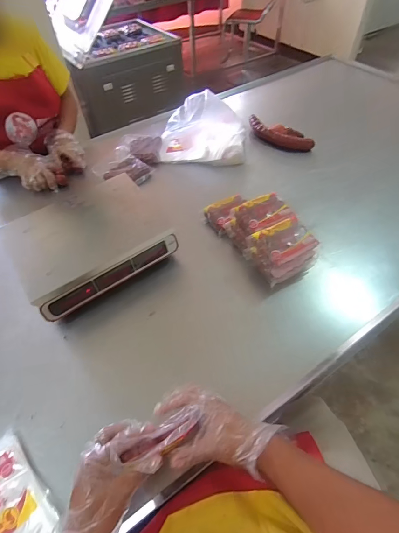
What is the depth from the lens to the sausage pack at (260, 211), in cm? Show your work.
Edges: (235, 223), (282, 201)
Real size across the view ≈ 13.1 cm
Apparent size = √((282 - 235)² + (223 - 201)²) = 52 px
Focal length ≈ 310 px
Distance from the camera = focal length × real size / apparent size = 310 × 13.1 / 52 = 78.1 cm
